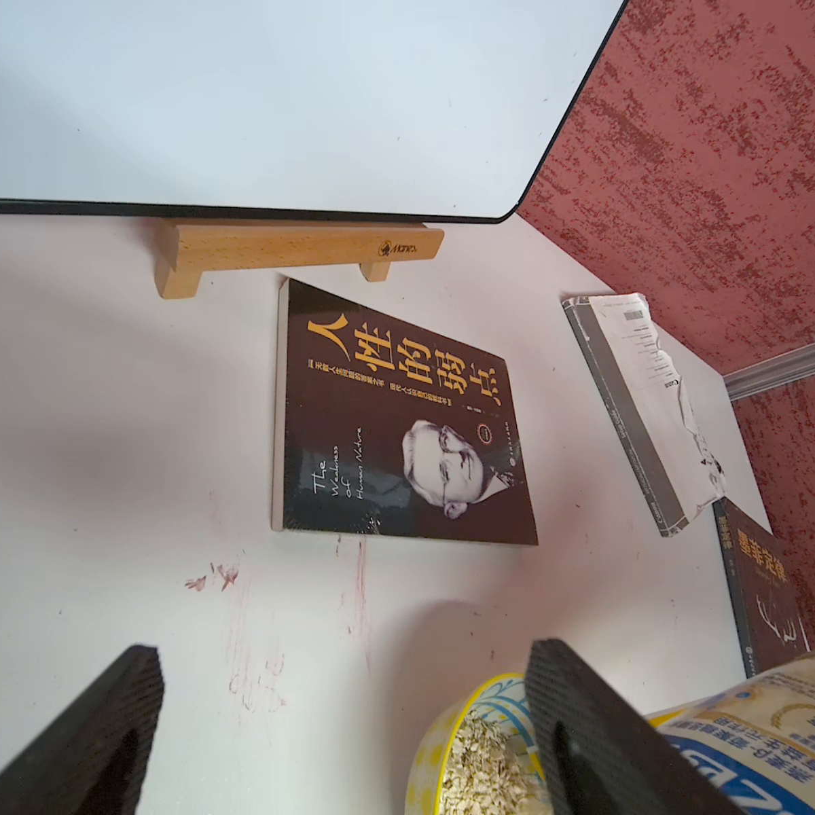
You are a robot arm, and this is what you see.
- Would you say the dark book at pixel (397, 456) is less than 10 in from the gripper's fingertips?
a. No b. Yes
- b
